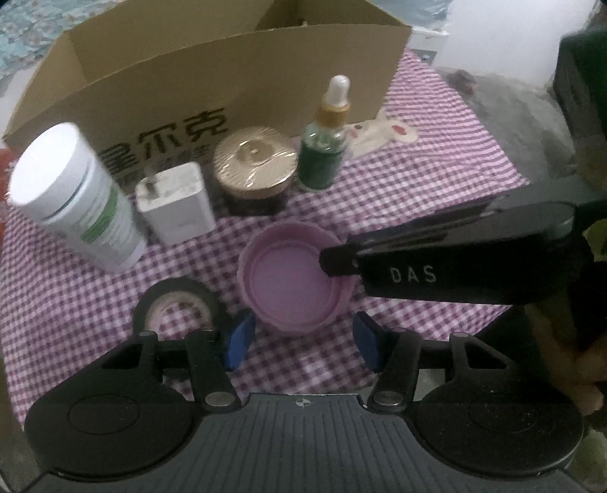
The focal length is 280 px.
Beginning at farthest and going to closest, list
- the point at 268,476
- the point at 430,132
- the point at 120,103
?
the point at 430,132 → the point at 120,103 → the point at 268,476

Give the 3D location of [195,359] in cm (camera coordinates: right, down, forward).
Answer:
(-3.4, 3.3, 7.8)

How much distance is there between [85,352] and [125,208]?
0.353 ft

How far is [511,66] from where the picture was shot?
1.26 metres

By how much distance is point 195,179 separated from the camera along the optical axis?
15.8 centimetres

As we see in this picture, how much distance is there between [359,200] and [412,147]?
0.09 meters

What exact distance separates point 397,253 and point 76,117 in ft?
0.60

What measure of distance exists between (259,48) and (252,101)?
0.04 meters

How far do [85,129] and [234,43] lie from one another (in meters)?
0.10

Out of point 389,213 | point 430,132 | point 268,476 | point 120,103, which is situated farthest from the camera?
point 430,132

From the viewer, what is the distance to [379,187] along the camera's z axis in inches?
8.93

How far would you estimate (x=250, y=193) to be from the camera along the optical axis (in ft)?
0.55

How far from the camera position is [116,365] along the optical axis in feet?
0.23

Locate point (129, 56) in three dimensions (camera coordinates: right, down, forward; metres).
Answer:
(-0.213, -0.235, 0.237)

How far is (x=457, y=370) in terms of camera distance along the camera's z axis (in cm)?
6.9

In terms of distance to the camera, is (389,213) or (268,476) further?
(389,213)

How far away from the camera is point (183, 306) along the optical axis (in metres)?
0.17

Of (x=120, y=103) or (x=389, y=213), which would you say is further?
(x=389, y=213)

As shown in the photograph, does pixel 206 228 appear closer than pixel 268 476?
No

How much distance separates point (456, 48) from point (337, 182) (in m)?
1.51

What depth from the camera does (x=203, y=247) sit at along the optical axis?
0.19 m

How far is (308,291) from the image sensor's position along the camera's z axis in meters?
0.17

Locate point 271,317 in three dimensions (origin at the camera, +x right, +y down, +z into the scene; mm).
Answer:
(-19, 36, 151)
